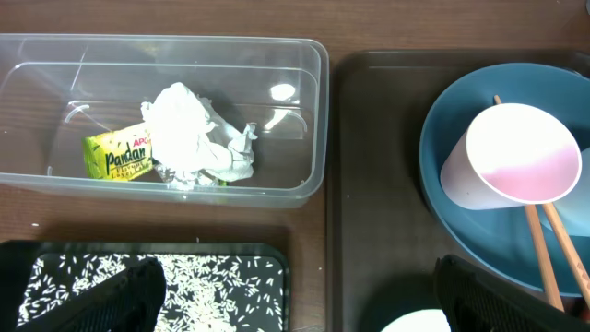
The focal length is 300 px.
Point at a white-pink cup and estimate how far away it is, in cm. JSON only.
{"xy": [513, 164], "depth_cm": 25.3}
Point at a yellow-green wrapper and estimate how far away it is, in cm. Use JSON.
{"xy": [117, 150], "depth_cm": 30.9}
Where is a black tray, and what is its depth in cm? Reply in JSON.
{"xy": [388, 239], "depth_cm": 28.1}
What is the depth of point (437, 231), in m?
0.280
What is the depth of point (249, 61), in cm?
26.7
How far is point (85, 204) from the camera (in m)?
0.312
